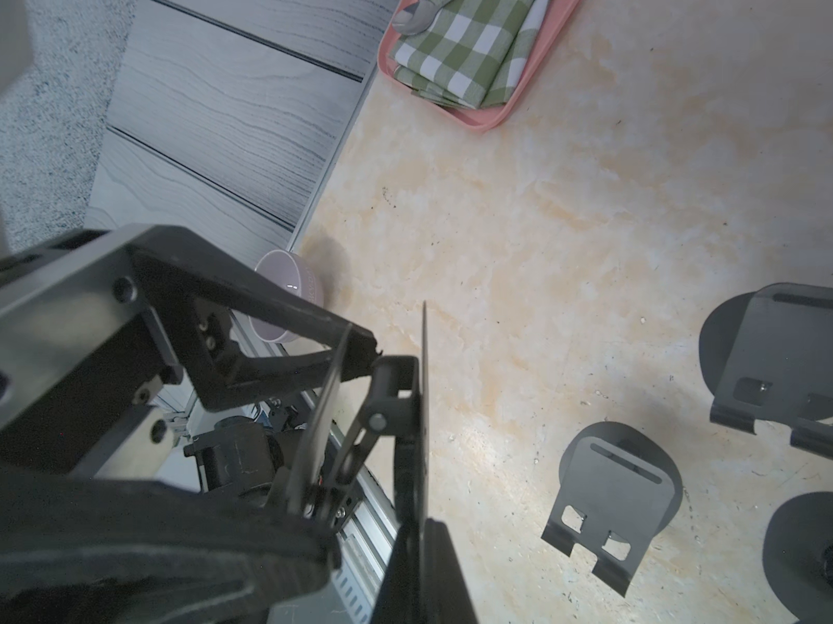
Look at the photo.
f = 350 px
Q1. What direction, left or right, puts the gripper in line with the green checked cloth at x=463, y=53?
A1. My answer: right.

